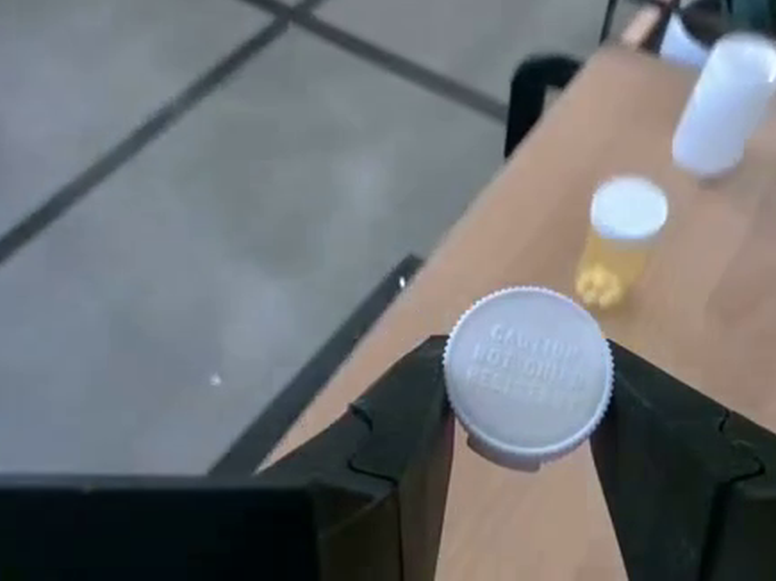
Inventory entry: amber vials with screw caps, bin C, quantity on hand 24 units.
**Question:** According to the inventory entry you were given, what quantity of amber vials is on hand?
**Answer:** The entry lists 24 units on hand.

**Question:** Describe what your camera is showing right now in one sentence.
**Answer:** My black gripper is holding a container with a white ridged cap above a wooden table, where an amber pill bottle and a white bottle stand, with a grey tiled floor to the left.

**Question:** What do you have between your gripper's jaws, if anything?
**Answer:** A container with a white cap

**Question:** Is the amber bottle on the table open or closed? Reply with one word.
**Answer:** Closed

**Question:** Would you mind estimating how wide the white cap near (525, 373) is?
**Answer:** I'd put it at 2.5 cm.

